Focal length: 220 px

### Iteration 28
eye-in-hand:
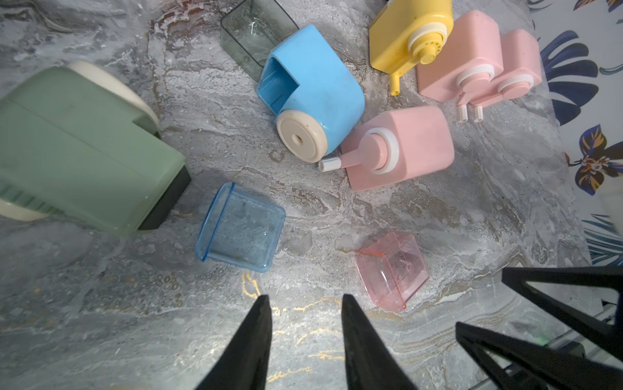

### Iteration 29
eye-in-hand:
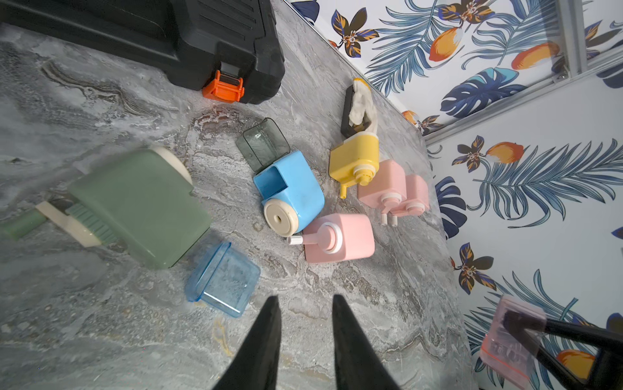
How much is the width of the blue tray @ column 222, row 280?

6.0 centimetres

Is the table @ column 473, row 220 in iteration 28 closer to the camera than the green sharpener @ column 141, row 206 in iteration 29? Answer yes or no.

no

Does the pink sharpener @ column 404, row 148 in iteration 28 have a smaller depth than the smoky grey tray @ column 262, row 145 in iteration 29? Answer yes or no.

yes

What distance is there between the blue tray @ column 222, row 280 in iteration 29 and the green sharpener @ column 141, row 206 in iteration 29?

9.4 centimetres

